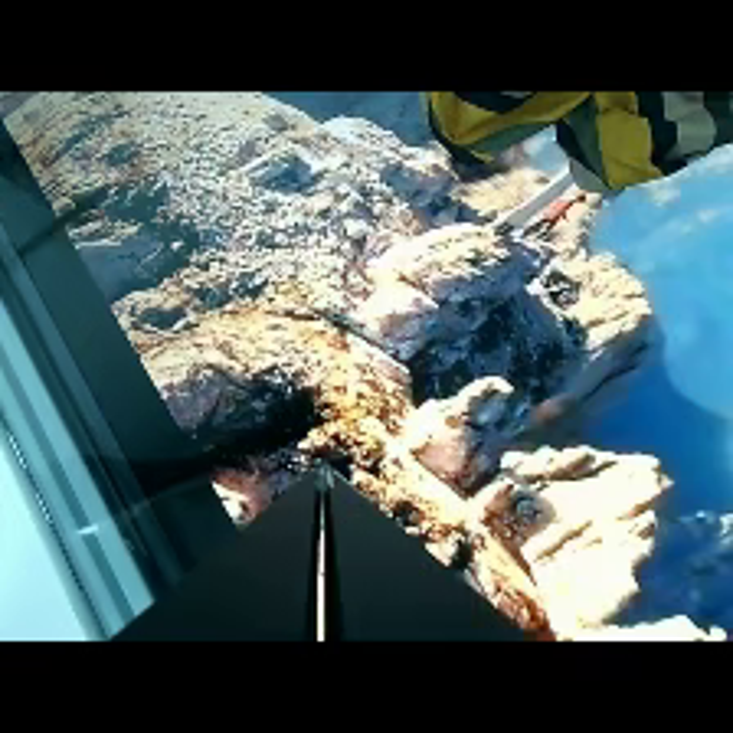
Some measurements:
How far apart, point to point, are the spot at (607,145) and the spot at (626,116)? Answer in meters.
=> Just about 0.019 metres.
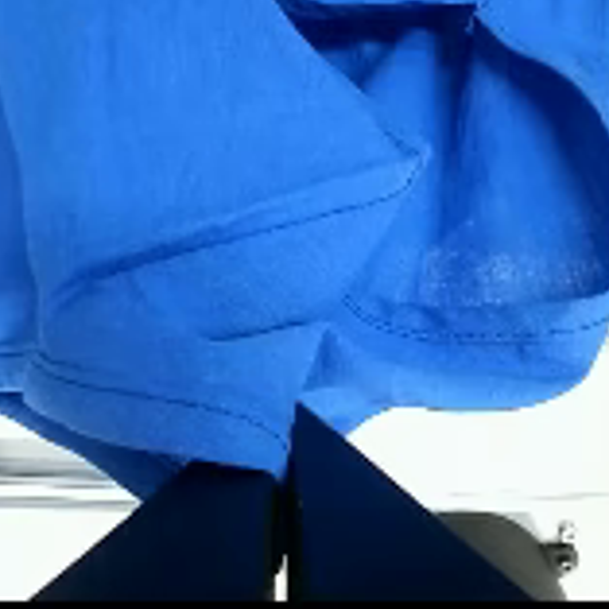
How far apart, point to point, are the spot at (583,521) and the spot at (537,498)? Answer in meters.
=> Just about 0.031 metres.
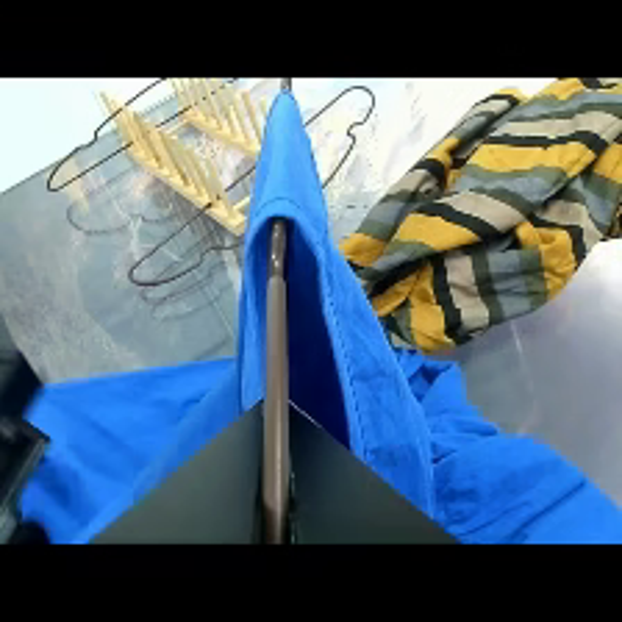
How far apart, point to point, are the spot at (553,509) and the spot at (523,256)? Answer in meters.
=> Just about 0.234 metres.
